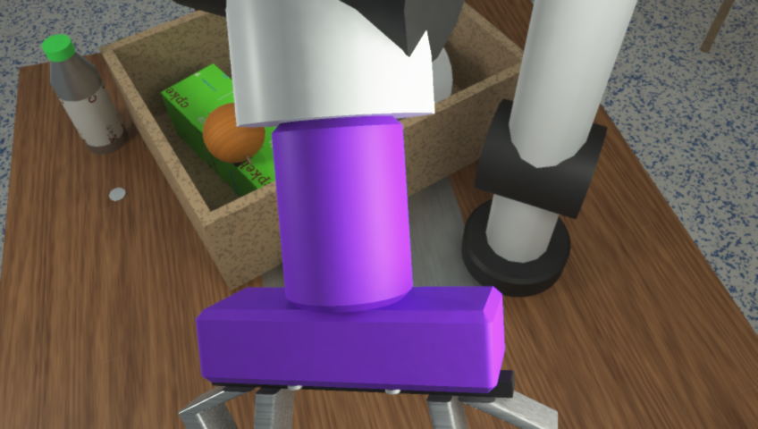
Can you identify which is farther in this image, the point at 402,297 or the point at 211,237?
the point at 211,237

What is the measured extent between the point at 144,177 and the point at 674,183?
141.3cm

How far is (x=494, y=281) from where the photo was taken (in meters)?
0.653

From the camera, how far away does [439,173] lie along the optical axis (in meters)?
0.753

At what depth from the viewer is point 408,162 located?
69.9cm

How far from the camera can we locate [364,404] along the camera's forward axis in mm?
606

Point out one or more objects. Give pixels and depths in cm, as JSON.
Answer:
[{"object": "bottle", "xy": [84, 96], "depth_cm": 72.3}]

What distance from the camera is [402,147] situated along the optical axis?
209 mm

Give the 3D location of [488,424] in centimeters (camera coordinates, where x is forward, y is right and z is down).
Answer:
(59.3, 10.2, 19.5)

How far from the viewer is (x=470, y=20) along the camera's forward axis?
0.757 meters

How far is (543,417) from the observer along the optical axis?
205 millimetres

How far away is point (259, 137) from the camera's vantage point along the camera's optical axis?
657mm

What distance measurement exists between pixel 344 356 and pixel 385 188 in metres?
0.055

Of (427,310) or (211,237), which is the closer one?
(427,310)

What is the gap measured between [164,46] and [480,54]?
380mm

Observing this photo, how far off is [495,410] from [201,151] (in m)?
0.630

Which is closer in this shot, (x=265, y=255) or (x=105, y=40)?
(x=265, y=255)

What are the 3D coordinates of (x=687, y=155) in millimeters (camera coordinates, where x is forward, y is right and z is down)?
(1753, 850, -164)
